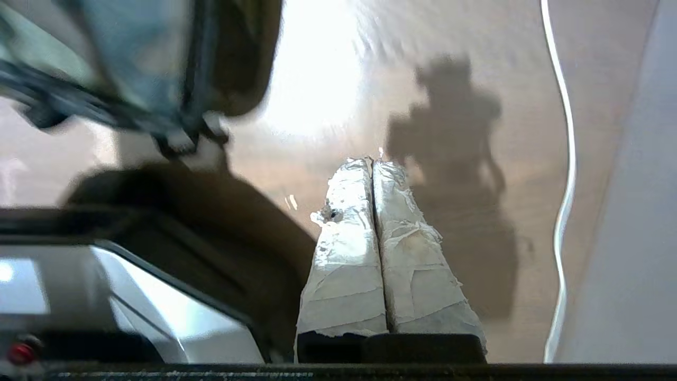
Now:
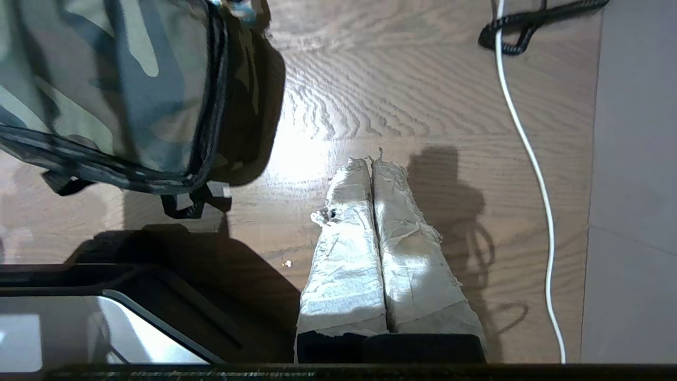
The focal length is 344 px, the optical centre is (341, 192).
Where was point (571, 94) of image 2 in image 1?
[623, 14]
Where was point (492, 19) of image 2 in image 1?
out of view
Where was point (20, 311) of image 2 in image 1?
[12, 257]
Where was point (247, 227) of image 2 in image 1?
[247, 162]
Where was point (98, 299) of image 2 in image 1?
[92, 250]
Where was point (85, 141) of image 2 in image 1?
[55, 71]
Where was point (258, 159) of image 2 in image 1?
[256, 85]
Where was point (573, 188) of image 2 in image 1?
[603, 126]
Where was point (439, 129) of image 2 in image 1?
[461, 56]
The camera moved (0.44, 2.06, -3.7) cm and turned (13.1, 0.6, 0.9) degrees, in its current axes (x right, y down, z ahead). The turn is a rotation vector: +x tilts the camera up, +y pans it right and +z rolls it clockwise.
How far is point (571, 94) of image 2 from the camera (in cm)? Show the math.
Same point in image 1: (623, 14)
Lens distortion: small
Without the rotation = (623, 14) rotated by (-13.1, -0.6, -0.9) degrees = (592, 102)
Parallax in x = 592 - 571 = 21 px
Pixels from centre = 592 - 341 = 251 px
Depth = (focal length * move right - pixels from centre * move ahead) / parallax = (344 * 0.44 - 251 * (-3.7)) / 21 = (151.36 - (-928.7)) / 21 = 1080.06 / 21 = 51.4 cm
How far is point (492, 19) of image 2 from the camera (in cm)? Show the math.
Same point in image 1: out of view, so can't triangulate
Depth: about 50.4 cm
